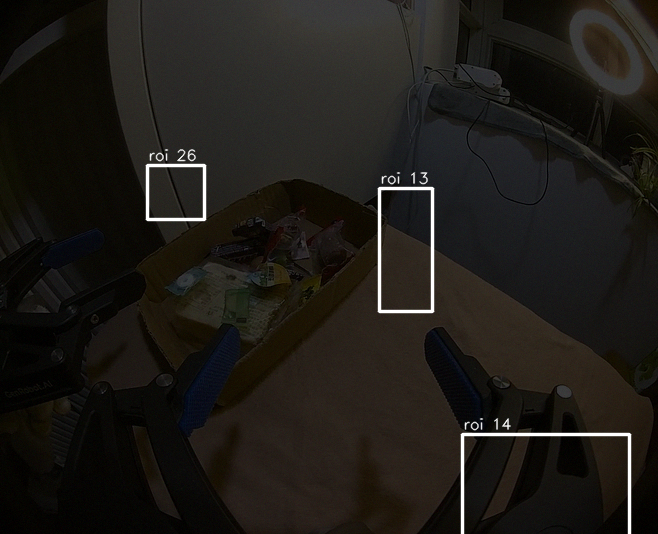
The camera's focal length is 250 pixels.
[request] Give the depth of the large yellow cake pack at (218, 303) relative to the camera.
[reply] 21.7 centimetres, roughly.
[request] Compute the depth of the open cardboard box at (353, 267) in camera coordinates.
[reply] Approximately 24.3 centimetres.
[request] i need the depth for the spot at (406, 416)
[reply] That's 18.5 centimetres.
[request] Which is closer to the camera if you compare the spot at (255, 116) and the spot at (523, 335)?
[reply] The nearer one is the spot at (523, 335).
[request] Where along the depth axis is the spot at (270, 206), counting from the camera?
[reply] 34.7 centimetres.
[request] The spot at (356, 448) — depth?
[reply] 16.5 centimetres.
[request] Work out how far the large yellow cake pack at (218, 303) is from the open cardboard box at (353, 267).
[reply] My estimate is 13.4 centimetres.
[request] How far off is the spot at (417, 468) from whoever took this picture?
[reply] I'd say 14.8 centimetres.
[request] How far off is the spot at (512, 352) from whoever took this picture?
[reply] I'd say 21.8 centimetres.
